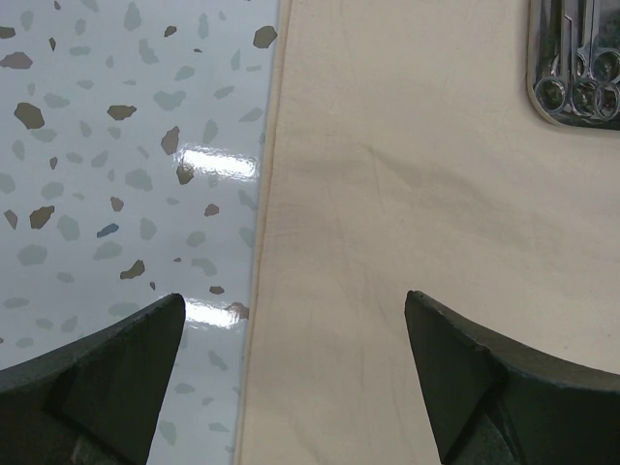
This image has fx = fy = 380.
Work out how far the point at <224, 263> is from the camera's viewpoint.
=> 27.4 cm
Which is nearer to the camera, would you say: the point at <445, 318> or the point at <314, 148>?
=> the point at <445, 318>
Length of the straight line joining the point at <183, 389> and the point at <314, 148>?
=> 20.0 cm
